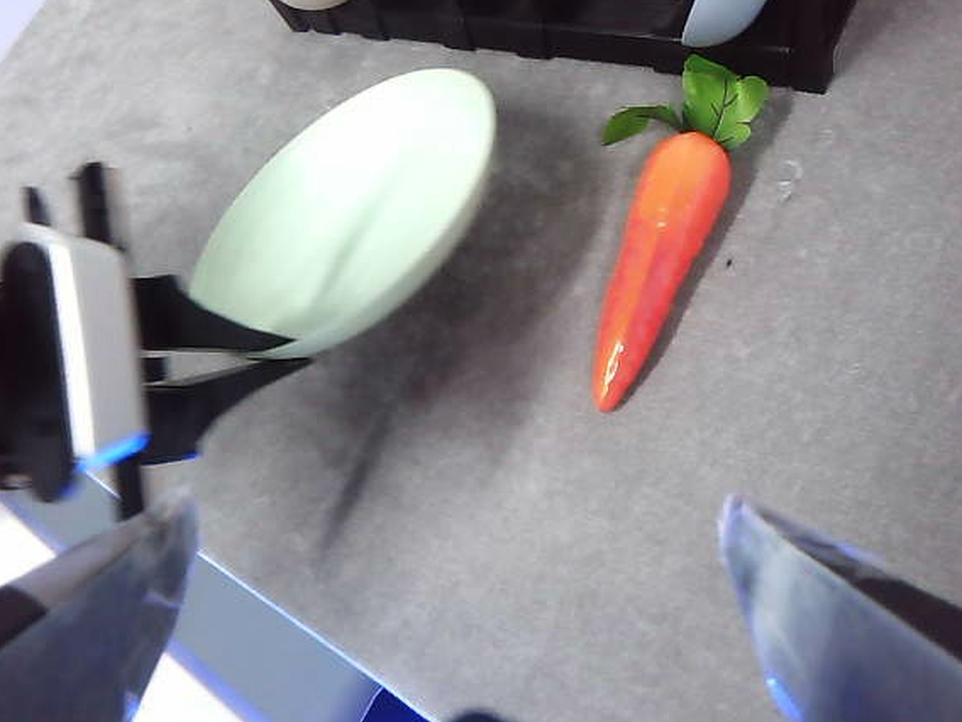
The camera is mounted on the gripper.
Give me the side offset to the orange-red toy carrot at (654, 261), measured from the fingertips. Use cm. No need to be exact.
9 centimeters to the right
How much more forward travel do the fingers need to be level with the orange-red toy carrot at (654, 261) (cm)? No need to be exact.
24 centimeters
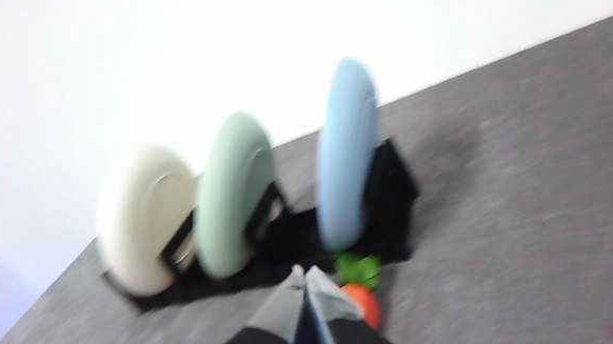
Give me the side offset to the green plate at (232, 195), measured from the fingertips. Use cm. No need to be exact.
8 centimeters to the left
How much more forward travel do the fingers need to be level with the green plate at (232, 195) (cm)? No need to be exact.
34 centimeters
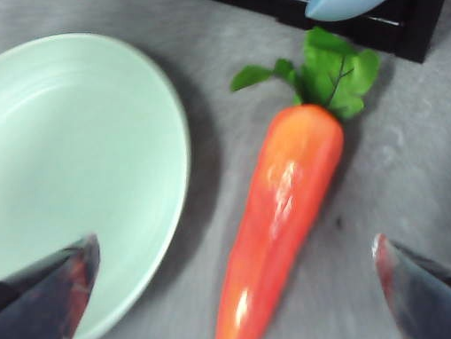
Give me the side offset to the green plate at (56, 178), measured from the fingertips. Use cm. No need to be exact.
12 centimeters to the left
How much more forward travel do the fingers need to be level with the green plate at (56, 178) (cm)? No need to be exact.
13 centimeters
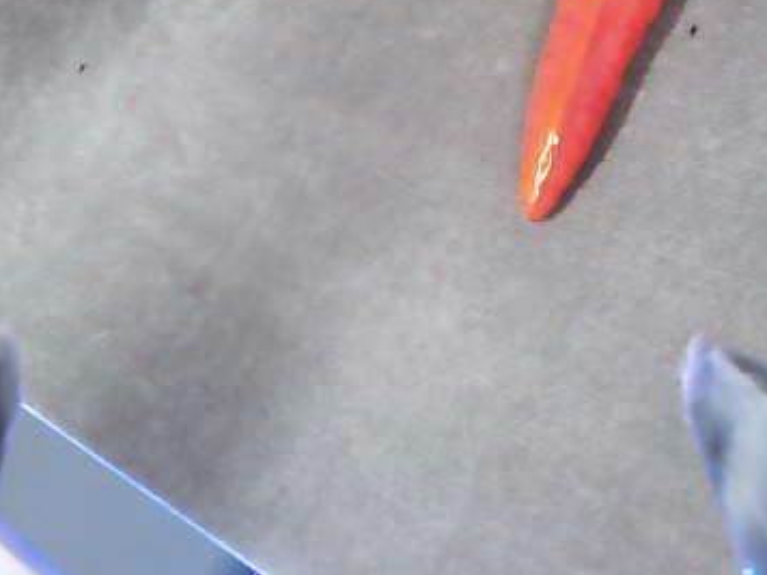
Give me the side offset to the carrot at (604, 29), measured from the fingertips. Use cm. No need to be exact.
9 centimeters to the right
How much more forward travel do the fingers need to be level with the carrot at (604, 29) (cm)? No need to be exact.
24 centimeters
